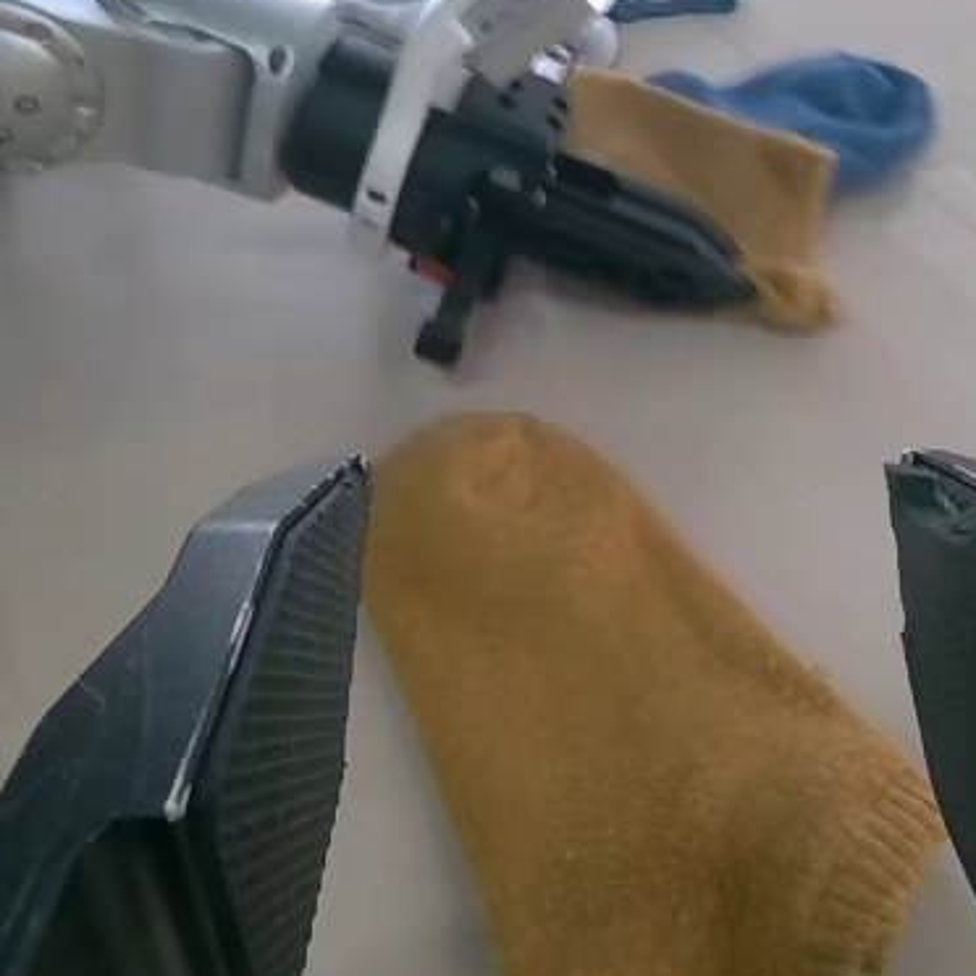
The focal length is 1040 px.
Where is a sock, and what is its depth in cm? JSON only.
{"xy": [693, 833], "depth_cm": 18.4}
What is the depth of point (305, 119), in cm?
27.8
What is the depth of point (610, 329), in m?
0.309
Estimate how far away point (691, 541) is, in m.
0.252
